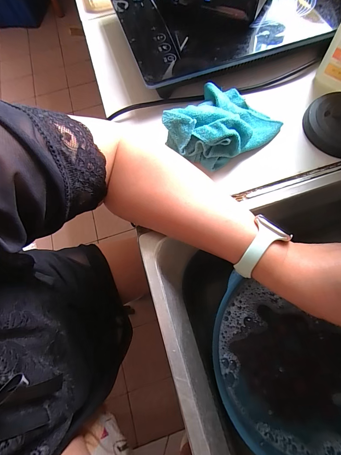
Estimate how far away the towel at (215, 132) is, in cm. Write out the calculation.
Endpoints: (162, 115), (282, 124)
Physical size ≈ 16.3 cm
Size in the image = √((282 - 162)² + (124 - 115)²) = 120 px
Focal length ≈ 250 px
Distance from the camera = focal length · physical size / size in the image = 250 · 16.3 / 120 = 34.0 cm
